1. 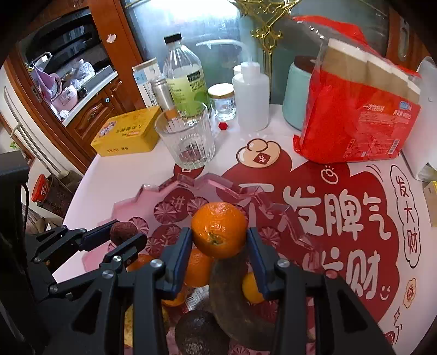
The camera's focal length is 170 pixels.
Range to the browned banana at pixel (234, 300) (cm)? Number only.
12.7
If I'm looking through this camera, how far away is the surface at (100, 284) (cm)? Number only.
5.5
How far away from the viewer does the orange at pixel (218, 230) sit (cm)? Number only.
10.9
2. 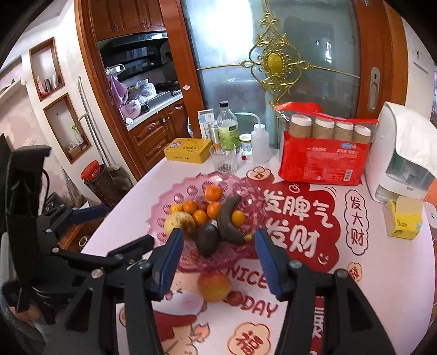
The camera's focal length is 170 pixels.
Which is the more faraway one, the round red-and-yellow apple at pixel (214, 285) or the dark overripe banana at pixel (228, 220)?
dark overripe banana
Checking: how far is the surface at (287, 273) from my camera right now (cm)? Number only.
7.2
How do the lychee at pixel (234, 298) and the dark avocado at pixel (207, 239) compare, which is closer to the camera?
lychee
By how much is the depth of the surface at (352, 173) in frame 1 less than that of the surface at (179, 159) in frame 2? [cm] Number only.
42.3
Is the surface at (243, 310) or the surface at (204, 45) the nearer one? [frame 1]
surface at (243, 310)
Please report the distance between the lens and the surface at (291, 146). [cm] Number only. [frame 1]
27.3
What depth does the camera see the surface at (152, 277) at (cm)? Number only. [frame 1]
6.7
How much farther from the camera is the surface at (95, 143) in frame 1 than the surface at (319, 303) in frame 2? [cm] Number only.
8.5
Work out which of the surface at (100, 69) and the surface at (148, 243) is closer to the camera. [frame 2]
surface at (148, 243)
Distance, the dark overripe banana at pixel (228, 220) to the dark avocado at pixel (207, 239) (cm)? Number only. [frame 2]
6.3
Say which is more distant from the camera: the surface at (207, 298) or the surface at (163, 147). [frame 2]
surface at (163, 147)
